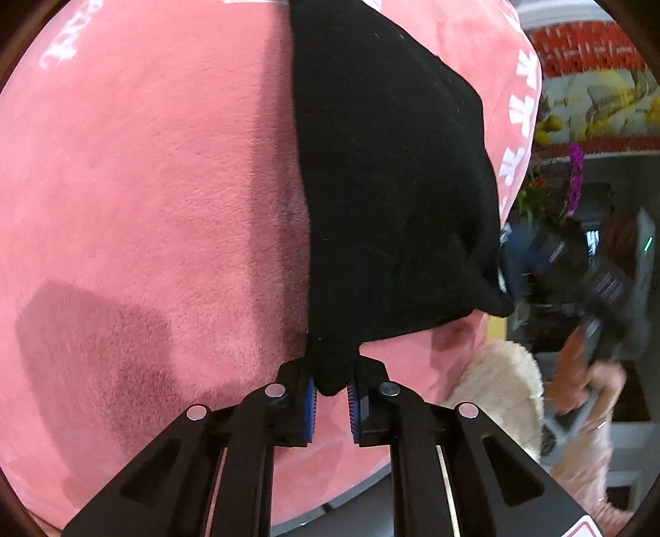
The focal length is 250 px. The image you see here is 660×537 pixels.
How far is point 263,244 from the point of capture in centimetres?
10.5

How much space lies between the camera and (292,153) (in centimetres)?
10.7

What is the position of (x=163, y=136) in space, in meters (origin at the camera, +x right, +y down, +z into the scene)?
(-0.066, -0.055, 0.073)

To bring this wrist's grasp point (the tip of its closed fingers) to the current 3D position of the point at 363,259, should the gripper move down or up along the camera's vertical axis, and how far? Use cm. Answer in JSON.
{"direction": "up", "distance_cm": 4.2}

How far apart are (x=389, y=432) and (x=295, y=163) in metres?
0.113

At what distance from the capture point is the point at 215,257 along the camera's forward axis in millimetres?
92

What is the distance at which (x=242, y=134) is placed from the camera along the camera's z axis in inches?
3.65

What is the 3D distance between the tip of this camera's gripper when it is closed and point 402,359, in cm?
8.0

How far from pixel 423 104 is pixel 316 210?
0.309ft

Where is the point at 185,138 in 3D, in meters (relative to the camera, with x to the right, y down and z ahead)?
(-0.058, -0.055, 0.079)

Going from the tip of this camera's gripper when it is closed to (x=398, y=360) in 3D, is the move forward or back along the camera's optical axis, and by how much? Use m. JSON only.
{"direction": "forward", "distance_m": 0.048}

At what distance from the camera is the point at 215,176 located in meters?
0.089

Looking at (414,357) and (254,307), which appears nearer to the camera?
(254,307)

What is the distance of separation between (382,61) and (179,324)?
0.165 m

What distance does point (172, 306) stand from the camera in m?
0.081

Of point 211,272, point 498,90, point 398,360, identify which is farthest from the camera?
point 498,90

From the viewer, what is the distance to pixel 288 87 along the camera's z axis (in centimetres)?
10.1

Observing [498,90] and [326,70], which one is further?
[498,90]

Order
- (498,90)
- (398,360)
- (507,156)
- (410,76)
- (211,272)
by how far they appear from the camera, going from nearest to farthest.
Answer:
1. (211,272)
2. (410,76)
3. (398,360)
4. (498,90)
5. (507,156)

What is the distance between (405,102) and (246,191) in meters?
0.099

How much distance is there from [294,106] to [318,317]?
97mm

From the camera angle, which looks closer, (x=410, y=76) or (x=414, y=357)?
(x=410, y=76)

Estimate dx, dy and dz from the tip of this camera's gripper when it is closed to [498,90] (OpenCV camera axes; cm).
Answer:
(37.6, -45.0, 23.1)

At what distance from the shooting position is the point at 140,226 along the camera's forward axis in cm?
7.2

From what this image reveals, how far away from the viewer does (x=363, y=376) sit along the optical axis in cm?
9.0

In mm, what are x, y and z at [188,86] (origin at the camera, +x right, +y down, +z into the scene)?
(-62, -83, 75)

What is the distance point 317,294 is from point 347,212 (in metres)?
0.038
